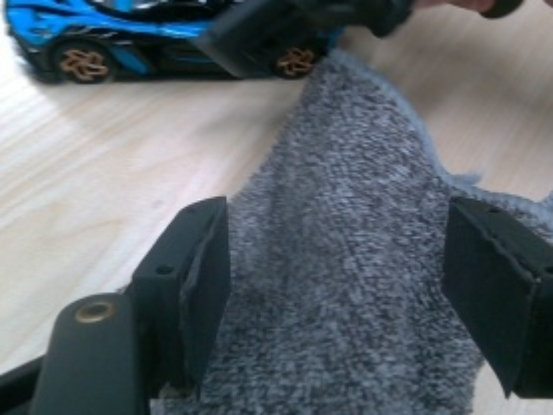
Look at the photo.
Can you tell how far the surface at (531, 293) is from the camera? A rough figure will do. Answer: 7 cm
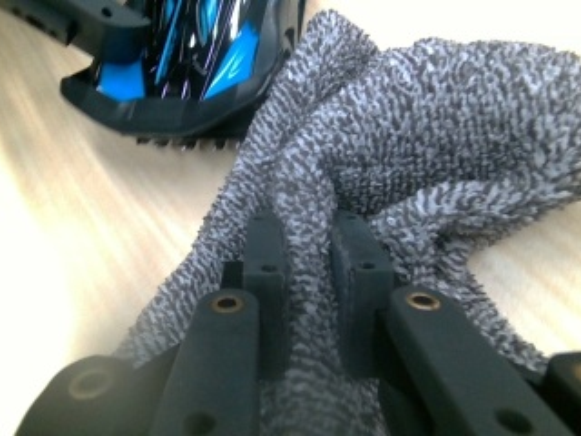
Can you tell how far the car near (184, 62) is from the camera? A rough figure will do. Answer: 12 cm
